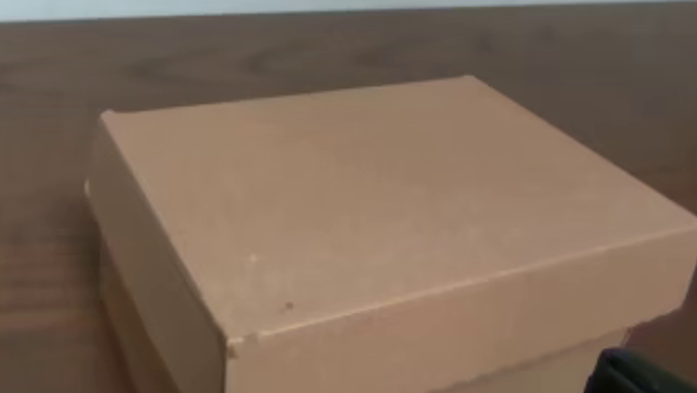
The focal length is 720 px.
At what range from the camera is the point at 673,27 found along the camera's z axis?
84.8 centimetres

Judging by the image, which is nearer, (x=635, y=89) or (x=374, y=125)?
(x=374, y=125)

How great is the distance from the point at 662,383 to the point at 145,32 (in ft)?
1.862

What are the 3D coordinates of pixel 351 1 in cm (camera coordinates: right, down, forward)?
(0.2, -19.4, 70.9)

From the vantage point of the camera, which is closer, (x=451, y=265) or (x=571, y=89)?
(x=451, y=265)

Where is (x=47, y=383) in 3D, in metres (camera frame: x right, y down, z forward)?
(-0.126, 0.079, 0.295)

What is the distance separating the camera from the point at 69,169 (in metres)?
0.414

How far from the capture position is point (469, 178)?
0.291 meters

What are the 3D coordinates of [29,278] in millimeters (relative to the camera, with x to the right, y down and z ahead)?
(-156, 41, 339)

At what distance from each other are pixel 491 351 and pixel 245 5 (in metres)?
0.479

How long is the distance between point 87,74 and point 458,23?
387 mm

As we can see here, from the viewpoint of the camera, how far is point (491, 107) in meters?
0.349

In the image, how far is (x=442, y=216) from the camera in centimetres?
26.5

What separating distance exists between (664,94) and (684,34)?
194 millimetres

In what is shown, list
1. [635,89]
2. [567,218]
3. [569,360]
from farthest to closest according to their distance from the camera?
[635,89]
[569,360]
[567,218]

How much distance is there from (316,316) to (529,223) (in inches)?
3.87

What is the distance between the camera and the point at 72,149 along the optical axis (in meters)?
0.431

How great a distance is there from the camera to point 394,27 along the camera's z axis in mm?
695

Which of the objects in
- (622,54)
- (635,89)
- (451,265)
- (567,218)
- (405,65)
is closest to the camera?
(451,265)

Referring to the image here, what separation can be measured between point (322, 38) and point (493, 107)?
325 millimetres

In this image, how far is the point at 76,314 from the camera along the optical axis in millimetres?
328

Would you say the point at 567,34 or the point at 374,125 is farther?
the point at 567,34

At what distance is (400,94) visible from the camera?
0.346 metres
